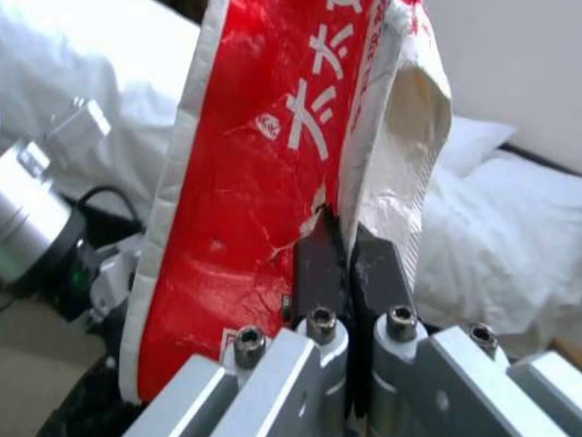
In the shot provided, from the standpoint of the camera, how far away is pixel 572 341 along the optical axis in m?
1.115

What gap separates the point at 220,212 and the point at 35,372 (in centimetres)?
84.9

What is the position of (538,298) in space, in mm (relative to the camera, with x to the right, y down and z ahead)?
(626, 151, 865)

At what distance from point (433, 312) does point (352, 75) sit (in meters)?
0.879

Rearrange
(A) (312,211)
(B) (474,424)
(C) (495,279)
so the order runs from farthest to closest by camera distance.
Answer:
(C) (495,279)
(A) (312,211)
(B) (474,424)

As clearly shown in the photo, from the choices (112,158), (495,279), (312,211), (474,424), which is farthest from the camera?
(495,279)

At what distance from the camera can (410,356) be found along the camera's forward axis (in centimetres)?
8.6

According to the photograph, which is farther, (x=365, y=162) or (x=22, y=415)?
(x=22, y=415)

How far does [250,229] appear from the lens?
0.501 ft

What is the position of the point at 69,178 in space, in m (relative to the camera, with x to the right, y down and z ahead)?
(-0.412, -0.055, 0.680)

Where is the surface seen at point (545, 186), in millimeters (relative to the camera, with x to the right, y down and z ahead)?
(974, -93, 1314)

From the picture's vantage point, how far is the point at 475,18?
1.905 m

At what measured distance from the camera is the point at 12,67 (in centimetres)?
59.3

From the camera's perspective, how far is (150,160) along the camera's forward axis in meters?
0.670

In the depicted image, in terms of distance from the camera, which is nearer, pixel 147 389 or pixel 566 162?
pixel 147 389

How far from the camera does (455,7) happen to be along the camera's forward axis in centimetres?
193.4

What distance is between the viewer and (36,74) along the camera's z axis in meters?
0.602

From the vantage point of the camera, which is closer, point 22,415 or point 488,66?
point 22,415

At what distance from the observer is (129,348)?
141 mm

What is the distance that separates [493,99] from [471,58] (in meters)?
0.235

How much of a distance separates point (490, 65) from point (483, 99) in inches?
5.97

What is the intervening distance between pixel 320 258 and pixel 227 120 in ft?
0.219

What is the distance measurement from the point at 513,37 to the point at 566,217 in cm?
101.1
